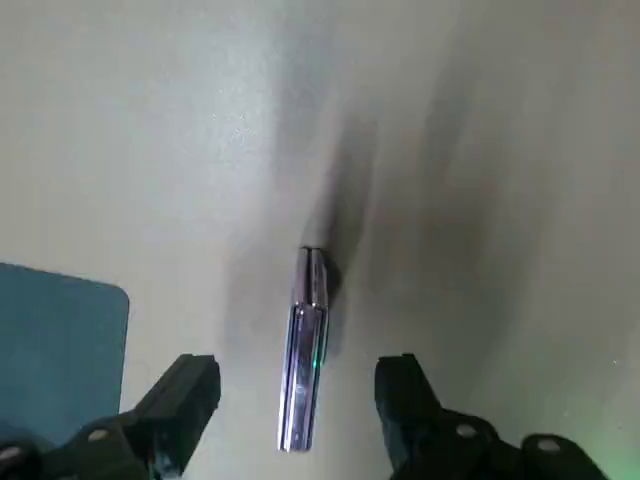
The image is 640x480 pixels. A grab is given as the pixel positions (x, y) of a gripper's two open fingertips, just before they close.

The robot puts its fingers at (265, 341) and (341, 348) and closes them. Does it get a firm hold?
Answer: Yes

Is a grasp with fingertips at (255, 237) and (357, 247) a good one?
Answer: No

